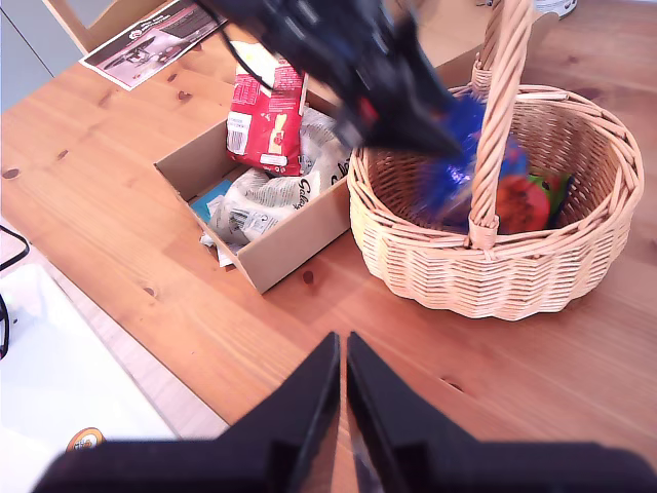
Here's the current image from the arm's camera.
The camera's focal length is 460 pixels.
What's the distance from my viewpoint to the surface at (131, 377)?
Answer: 444 millimetres
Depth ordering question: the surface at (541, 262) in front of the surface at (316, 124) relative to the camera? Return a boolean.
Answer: true
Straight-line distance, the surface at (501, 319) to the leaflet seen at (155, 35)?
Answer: 851 millimetres
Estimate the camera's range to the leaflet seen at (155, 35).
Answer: 907 millimetres
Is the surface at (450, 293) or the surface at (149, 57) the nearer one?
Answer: the surface at (450, 293)
